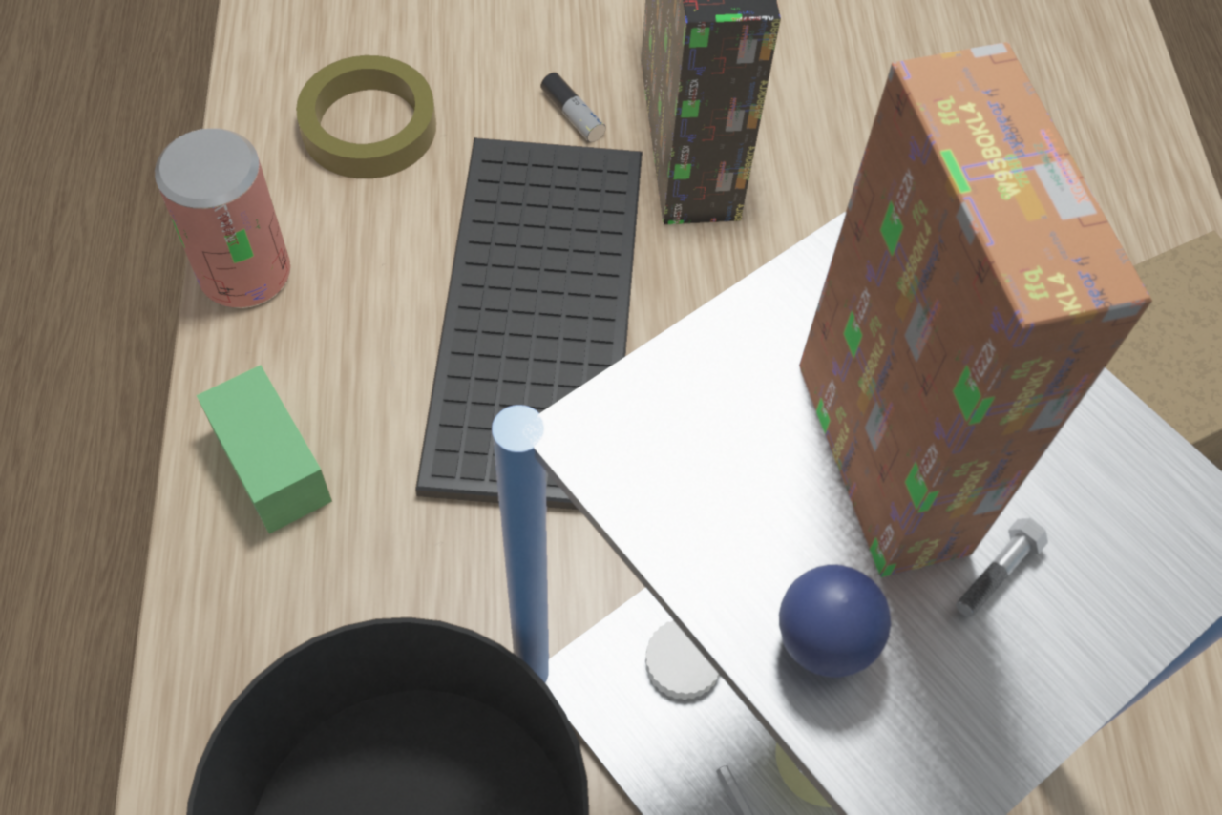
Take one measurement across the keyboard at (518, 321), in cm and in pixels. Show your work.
True span ≈ 13.0 cm
Endpoints: (445, 309), (626, 339)
Span in pixels = sqrt((626 - 445)^2 + (339 - 309)^2) = 183 px
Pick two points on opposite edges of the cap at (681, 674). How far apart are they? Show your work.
True span ≈ 4.5 cm
Endpoints: (650, 637), (699, 695)
Span in pixels = sqrt((699 - 650)^2 + (695 - 637)^2) = 76 px
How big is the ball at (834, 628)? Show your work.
True span ≈ 3.8 cm
Endpoints: (834, 564), (834, 676)
Span in pixels = 676 - 564 = 112 px
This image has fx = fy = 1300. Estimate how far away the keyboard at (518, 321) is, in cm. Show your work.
Depth = focal length * true span / span in pixels = 1300 * 13.0 / 183 = 92.3 cm
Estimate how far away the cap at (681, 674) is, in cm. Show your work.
Depth = focal length * true span / span in pixels = 1300 * 4.5 / 76 = 77.0 cm
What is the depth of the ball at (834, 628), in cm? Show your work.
Depth = focal length * true span / span in pixels = 1300 * 3.8 / 112 = 44.1 cm
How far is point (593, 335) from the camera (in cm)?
90.3
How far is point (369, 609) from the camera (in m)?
0.817
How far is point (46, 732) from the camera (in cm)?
170.4
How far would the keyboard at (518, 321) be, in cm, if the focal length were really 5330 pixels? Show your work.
Depth = focal length * true span / span in pixels = 5330 * 13.0 / 183 = 378.6 cm
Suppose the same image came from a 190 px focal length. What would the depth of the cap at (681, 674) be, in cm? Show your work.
Depth = focal length * true span / span in pixels = 190 * 4.5 / 76 = 11.2 cm
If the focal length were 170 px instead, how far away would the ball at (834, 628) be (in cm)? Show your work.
Depth = focal length * true span / span in pixels = 170 * 3.8 / 112 = 5.8 cm
